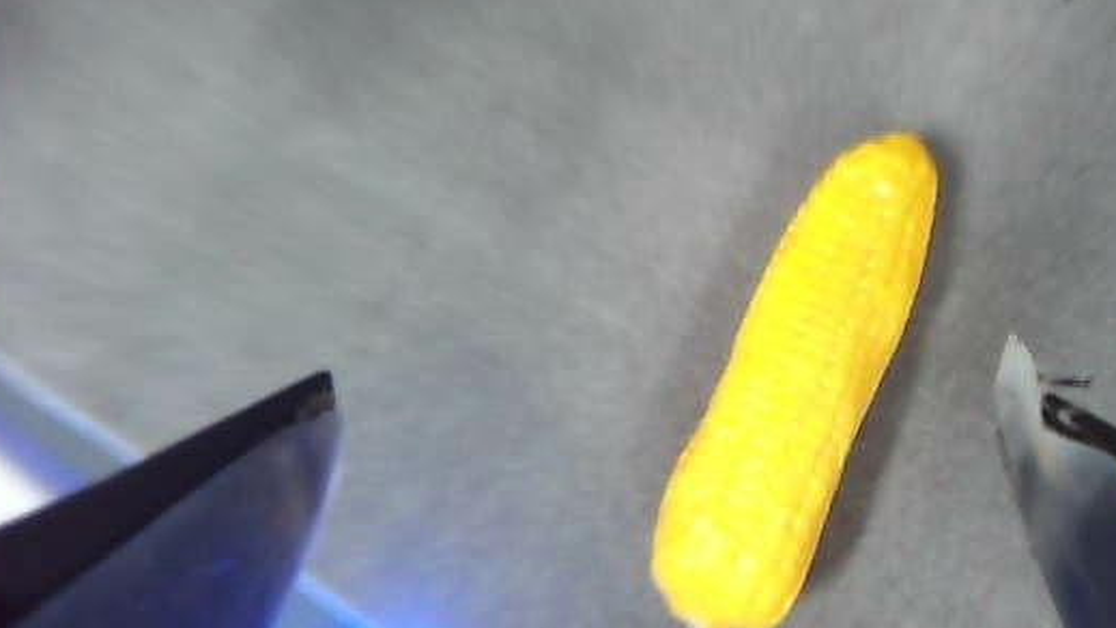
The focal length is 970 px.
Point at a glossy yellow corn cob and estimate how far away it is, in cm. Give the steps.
Pixel: (753, 484)
Endpoints: (731, 354), (865, 407)
Size in the image = sqrt((865 - 731)^2 + (407 - 354)^2) = 144 px
True size ≈ 3.6 cm
Depth = focal length * true size / size in the image = 970 * 3.6 / 144 = 24.2 cm
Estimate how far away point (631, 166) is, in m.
0.299
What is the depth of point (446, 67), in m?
0.324
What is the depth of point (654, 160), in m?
0.297
